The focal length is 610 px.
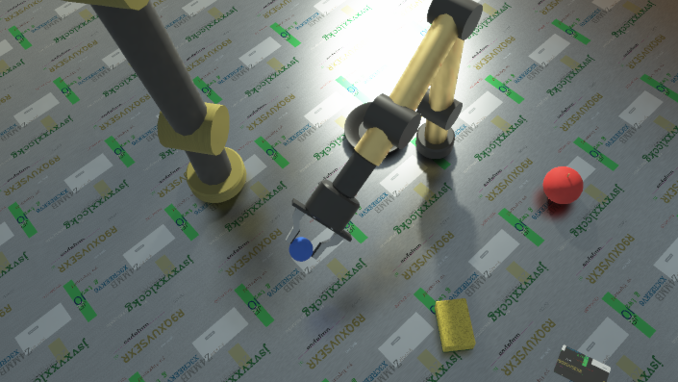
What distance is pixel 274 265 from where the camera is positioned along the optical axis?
3.995 feet

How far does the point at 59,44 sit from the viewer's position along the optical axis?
154.3 centimetres

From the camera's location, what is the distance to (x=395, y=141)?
0.931m

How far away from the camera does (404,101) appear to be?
93.7cm

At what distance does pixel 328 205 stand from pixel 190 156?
36.6cm

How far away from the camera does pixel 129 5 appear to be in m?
0.755

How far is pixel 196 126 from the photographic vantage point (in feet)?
3.575

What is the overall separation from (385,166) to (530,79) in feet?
1.351

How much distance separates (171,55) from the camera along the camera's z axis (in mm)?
927

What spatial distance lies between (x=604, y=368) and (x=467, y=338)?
0.805 ft

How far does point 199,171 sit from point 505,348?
2.235 feet

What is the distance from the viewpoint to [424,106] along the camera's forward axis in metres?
1.202

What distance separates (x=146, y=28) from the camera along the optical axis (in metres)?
0.846

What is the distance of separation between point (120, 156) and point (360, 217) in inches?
22.21

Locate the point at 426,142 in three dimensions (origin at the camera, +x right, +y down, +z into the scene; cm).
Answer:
(18.7, -10.3, 129.5)

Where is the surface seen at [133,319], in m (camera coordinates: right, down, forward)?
(-0.399, 0.249, 1.179)

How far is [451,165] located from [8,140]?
102.0 centimetres

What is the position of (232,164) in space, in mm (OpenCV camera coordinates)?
(-229, -58, 1297)
